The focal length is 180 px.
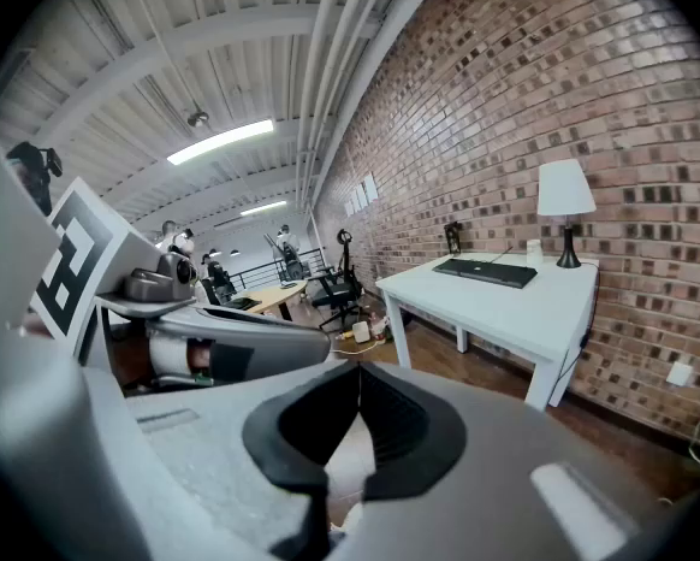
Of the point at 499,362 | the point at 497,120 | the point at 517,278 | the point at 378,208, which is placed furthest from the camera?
the point at 378,208

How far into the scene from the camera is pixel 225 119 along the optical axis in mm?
1518

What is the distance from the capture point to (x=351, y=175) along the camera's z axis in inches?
83.92

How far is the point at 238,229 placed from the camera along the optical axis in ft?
13.019

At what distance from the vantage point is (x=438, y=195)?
40.42 inches

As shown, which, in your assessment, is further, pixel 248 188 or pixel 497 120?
pixel 248 188

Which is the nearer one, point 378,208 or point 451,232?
point 451,232

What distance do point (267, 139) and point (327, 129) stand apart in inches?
34.13

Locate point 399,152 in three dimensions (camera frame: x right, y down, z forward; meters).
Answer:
(0.379, -0.991, 1.193)

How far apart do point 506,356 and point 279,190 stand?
4.781 metres

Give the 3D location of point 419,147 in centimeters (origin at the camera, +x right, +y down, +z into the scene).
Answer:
(46.0, -89.5, 100.3)

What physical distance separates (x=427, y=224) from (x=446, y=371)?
3.458 feet

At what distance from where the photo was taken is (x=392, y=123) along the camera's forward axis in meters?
1.120

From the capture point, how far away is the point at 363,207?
211.9cm

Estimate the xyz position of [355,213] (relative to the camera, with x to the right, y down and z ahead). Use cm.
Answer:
(7.0, -92.2, 242.0)

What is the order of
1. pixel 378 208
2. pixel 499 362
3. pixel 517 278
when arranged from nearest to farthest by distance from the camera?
1. pixel 517 278
2. pixel 499 362
3. pixel 378 208

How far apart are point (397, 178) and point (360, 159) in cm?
73.5

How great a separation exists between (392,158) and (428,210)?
57.3 cm

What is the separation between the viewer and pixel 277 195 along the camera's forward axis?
400.9 cm

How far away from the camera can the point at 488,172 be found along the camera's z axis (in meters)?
0.661

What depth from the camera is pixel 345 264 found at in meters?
1.980

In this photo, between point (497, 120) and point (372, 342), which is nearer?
point (497, 120)

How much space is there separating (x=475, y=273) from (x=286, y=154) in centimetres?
373.6
